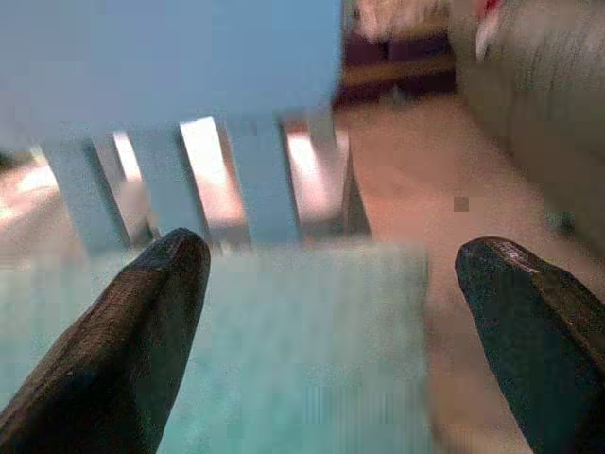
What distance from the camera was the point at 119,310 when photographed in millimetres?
65

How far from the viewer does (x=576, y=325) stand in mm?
64

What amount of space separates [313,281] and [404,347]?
7.5 centimetres

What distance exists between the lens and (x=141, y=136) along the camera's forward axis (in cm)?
32.6

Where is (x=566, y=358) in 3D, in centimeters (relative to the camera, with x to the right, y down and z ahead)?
(4.5, 2.3, 6.5)

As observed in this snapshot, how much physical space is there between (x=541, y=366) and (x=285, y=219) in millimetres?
275

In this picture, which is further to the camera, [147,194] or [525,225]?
[525,225]

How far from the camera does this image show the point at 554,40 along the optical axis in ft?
2.216

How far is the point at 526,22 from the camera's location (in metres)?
0.799

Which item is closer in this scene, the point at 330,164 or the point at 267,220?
the point at 267,220

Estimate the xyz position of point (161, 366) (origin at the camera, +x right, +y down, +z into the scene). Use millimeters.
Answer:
(-26, 26, 72)

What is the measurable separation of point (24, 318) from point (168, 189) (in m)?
0.146

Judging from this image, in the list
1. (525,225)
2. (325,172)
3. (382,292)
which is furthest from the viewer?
(525,225)

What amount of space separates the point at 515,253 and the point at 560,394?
1.15 inches

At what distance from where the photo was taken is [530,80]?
29.31 inches

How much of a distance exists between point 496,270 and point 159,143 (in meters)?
0.304

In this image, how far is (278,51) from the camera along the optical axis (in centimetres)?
27.4

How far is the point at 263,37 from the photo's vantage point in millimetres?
271

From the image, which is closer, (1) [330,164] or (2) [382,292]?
(2) [382,292]

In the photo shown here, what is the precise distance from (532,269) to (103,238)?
39.1 cm

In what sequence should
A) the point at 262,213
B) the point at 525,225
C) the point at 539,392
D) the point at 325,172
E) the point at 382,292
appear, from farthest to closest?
the point at 525,225, the point at 325,172, the point at 262,213, the point at 382,292, the point at 539,392

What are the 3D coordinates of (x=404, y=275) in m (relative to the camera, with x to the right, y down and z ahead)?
(0.069, 0.035, 0.261)

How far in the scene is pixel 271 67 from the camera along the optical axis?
280 millimetres
